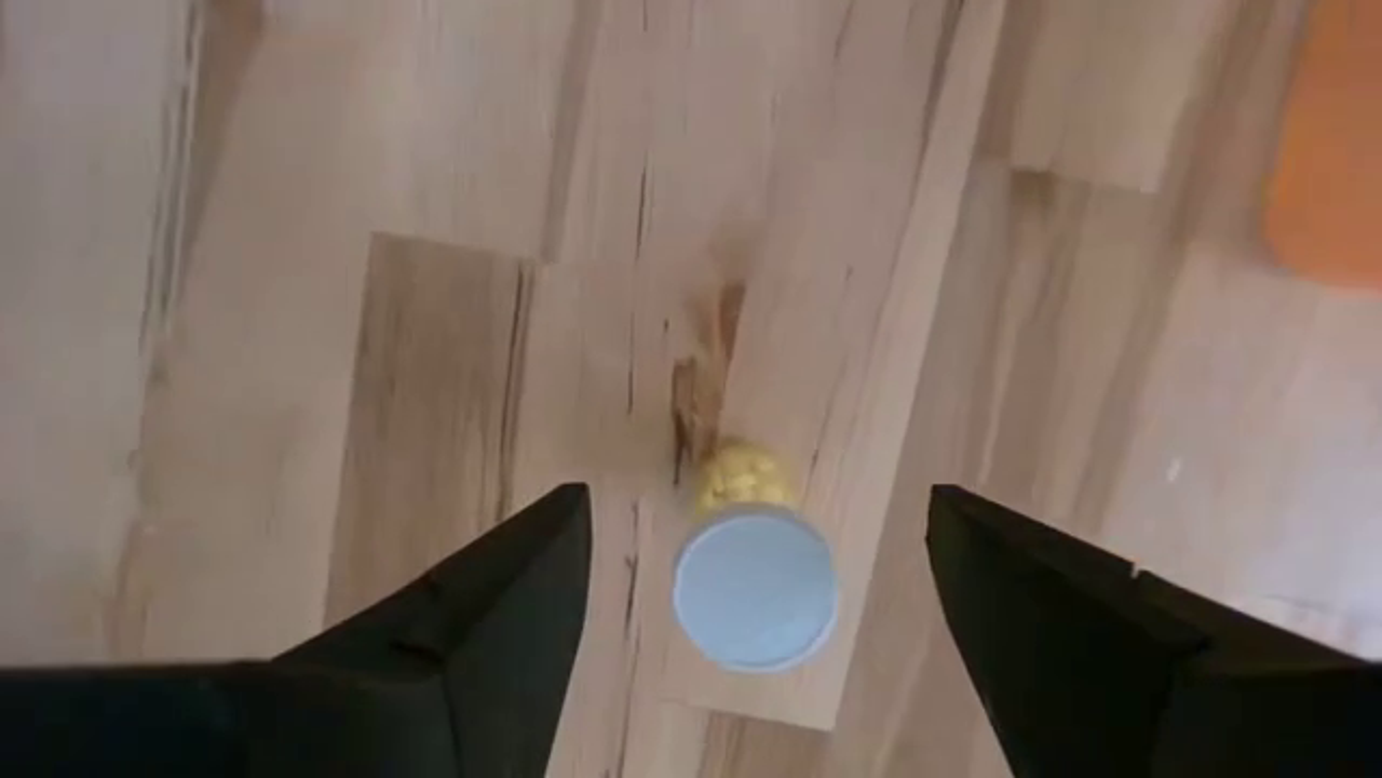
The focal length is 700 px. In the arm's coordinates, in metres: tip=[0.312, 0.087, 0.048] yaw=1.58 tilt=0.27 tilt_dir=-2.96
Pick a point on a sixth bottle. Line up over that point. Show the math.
Sixth bottle: pixel (754, 588)
Spot straight below the gripper: (769, 512)
Error right in the image ≈ -0.002 m
Error up in the image ≈ -0.011 m
Image right, in the arm's axes = (cos(yaw), sin(yaw)) = (cos(1.58), sin(1.58)) = (-0.009, 1.000)
Image up, in the arm's axes = (-sin(yaw), cos(yaw)) = (-1.000, -0.009)
Move = error right · image right + error up · image up = -0.002 · (-0.009, 1.000) + (-0.011) · (-1.000, -0.009) = (0.011, -0.002) m
Target = tip + move = (0.312, 0.087) + (0.011, -0.002) = (0.323, 0.085) m
Distance to move = √(0.011² + (-0.002)²) = 0.011 m
Already lined up (within 0.02 m)? 0.011 < 0.02, so yes
